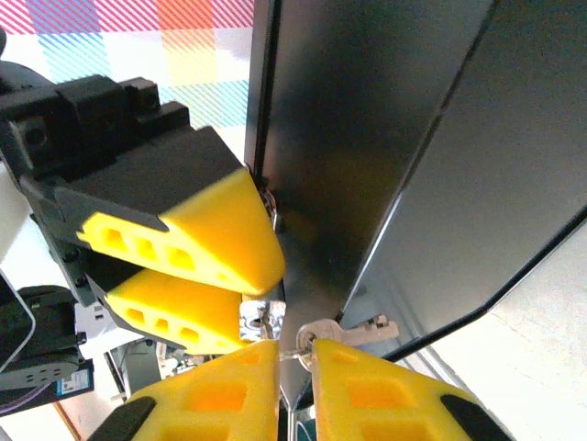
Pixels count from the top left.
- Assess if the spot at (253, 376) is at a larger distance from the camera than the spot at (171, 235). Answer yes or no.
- No
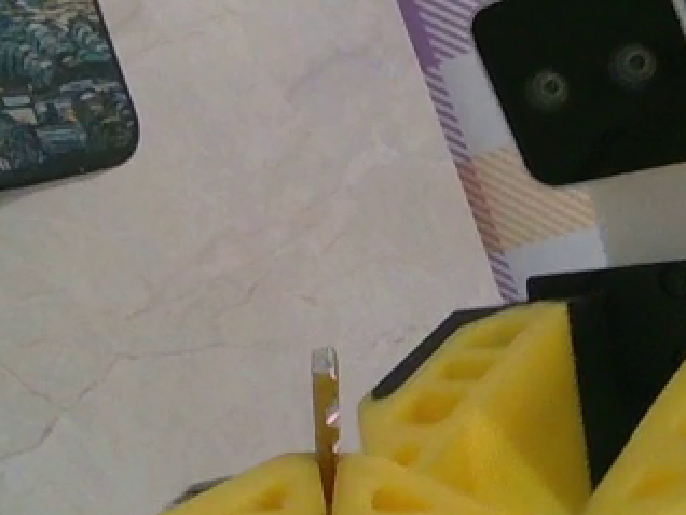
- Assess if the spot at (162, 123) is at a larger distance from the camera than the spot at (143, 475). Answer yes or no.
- Yes
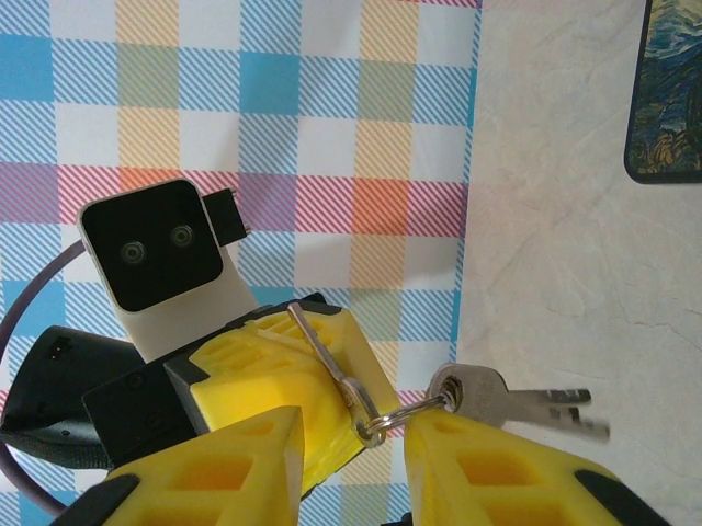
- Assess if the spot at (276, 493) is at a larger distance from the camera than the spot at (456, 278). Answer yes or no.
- No
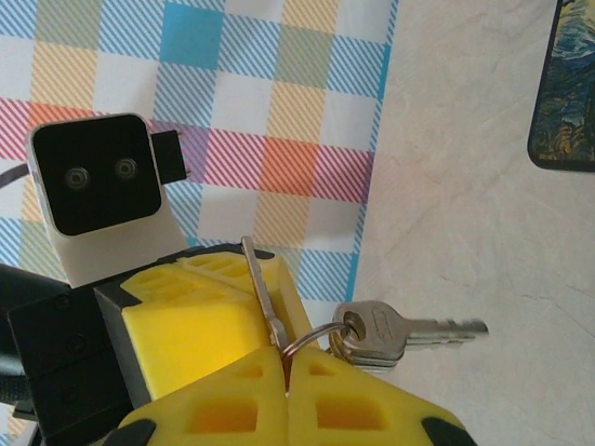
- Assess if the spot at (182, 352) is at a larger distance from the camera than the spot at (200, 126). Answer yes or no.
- No
